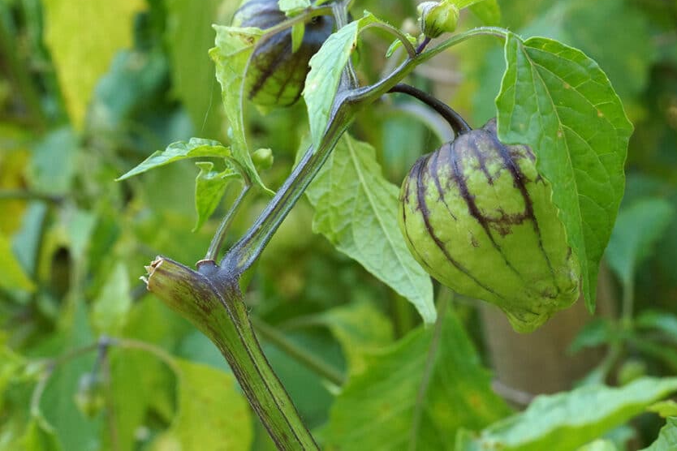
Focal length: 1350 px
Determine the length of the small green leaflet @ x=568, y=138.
Around 0.049 metres, longest side.
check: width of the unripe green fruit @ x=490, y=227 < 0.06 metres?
Yes.
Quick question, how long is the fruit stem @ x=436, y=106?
Maybe 0.017 metres.
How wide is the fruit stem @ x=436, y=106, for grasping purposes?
0.002 metres, roughly.
